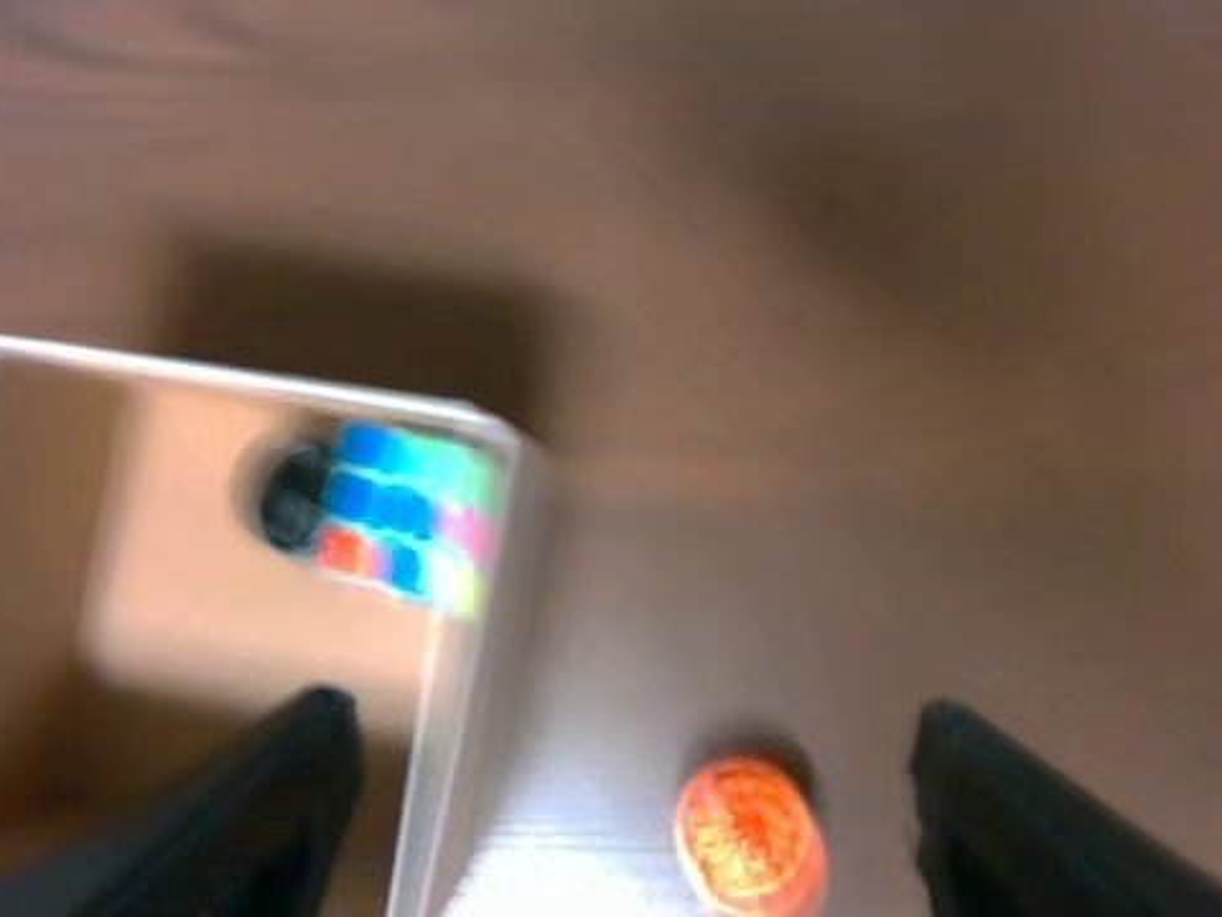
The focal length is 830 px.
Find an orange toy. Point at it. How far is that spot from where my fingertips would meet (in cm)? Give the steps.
Where the fingertips would meet: pixel (627, 758), depth ≈ 9.5 cm
Orange toy: pixel (747, 826), depth ≈ 31.8 cm
Forward = object depth − fingertip depth = 31.8 − 9.5 = 22.3 cm
Right of the fingertips ≈ 4.6 cm
Down from the fingertips ≈ 10.9 cm
Distance = √(forward² + right² + down²) = √(22.3² + 4.6² + 10.9²) = 25.2 cm
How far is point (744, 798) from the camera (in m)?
0.324
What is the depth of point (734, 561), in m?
0.345
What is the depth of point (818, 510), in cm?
34.5
